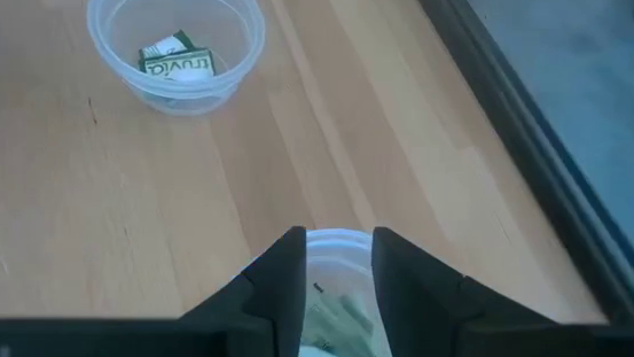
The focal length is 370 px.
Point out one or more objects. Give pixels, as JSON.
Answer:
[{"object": "clear cup", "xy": [335, 333]}]

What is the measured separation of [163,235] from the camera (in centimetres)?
22.5

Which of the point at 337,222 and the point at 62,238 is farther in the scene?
the point at 337,222

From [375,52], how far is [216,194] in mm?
197

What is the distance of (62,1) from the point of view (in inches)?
10.79

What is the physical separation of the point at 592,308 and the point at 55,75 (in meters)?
0.424

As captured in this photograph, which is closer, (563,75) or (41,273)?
(41,273)

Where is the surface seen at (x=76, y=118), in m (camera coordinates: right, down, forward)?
(-0.161, -0.040, 0.240)

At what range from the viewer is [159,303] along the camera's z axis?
208mm

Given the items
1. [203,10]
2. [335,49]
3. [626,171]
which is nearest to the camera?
[203,10]

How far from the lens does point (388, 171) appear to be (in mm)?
290

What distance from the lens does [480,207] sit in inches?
11.76

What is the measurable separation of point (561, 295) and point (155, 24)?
36.0 cm

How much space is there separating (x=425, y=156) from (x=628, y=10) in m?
2.712

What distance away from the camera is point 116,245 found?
215mm

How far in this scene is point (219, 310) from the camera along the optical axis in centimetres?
6.0

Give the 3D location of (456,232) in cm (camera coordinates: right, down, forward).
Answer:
(10.5, 4.0, 28.3)

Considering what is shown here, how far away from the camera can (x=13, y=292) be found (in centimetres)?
19.0
